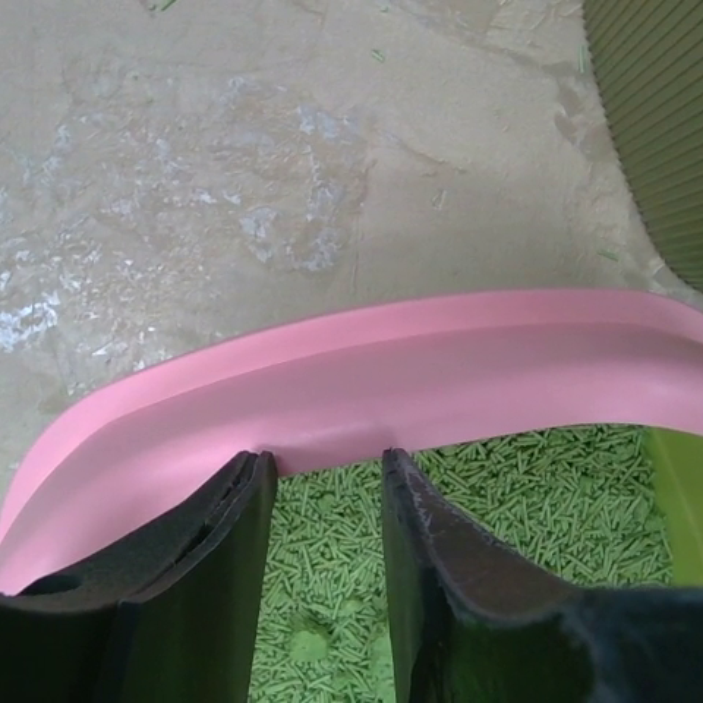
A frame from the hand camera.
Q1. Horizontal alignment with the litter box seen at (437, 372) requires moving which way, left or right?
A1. right

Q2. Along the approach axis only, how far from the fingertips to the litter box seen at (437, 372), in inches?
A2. 0.8

